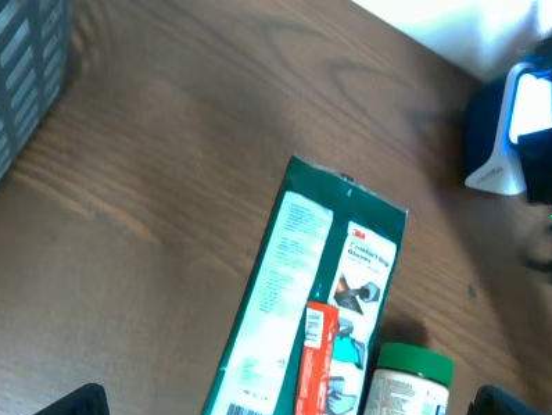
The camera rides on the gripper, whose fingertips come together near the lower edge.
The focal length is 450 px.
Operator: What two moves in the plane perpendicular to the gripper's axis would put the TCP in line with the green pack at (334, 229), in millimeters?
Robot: The gripper should go 48 millimeters to the right and 102 millimeters down.
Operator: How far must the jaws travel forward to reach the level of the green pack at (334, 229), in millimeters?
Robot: Estimated 328 millimeters.
